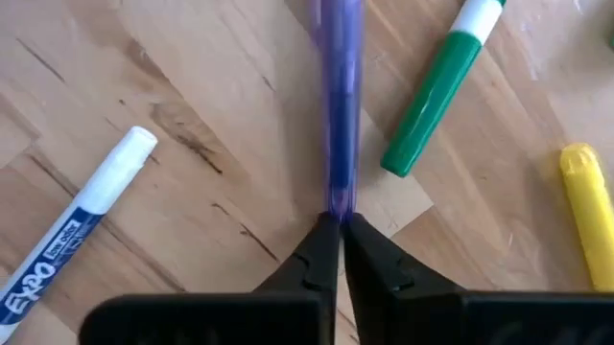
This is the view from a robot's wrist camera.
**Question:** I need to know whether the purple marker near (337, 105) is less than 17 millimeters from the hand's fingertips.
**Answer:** no

